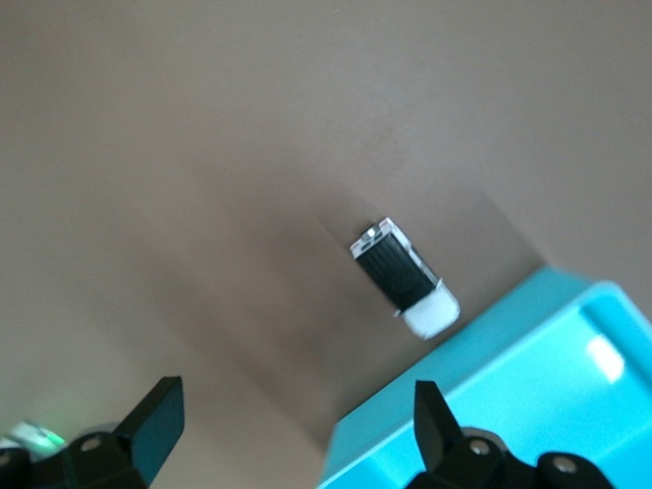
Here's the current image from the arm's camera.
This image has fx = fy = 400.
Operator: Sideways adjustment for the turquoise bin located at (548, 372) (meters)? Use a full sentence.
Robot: Lining my fingers up with the turquoise bin located at (548, 372) takes a sideways move of 0.252 m to the right.
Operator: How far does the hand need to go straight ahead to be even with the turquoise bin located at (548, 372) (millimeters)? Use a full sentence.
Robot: The forward offset of the turquoise bin located at (548, 372) from the gripper's fingertips along the gripper's pointing direction is 247 mm.
